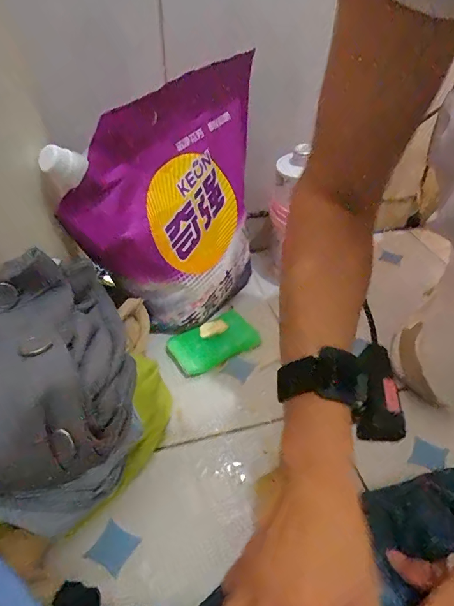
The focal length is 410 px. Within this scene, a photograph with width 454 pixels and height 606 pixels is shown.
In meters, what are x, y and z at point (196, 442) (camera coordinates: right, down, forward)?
(-0.031, 0.138, 0.401)

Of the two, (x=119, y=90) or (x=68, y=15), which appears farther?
(x=119, y=90)

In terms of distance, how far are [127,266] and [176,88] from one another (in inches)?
6.86

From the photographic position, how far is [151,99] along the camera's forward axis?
0.350m

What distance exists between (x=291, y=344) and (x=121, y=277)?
0.205 m

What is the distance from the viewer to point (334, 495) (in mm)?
262

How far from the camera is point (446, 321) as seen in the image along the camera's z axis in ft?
1.440

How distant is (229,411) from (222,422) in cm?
1.5

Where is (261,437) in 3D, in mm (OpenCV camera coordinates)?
(34, 135, 405)

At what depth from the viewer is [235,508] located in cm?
36.6

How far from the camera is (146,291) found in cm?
44.9

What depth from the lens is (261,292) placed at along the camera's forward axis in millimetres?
544

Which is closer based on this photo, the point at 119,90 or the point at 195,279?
the point at 119,90

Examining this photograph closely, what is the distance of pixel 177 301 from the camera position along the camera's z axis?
0.464 meters

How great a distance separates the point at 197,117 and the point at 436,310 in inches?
13.08

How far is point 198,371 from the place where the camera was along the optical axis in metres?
0.456

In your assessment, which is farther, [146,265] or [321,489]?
[146,265]

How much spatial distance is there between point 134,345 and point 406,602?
32.0 centimetres

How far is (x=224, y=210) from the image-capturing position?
476 mm

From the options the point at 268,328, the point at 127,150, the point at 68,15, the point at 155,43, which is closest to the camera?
the point at 68,15

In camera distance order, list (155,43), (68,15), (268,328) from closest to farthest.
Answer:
(68,15), (155,43), (268,328)

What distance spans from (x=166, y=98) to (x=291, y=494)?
33.6 centimetres

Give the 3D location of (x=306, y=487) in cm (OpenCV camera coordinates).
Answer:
(5.2, 12.0, 26.4)
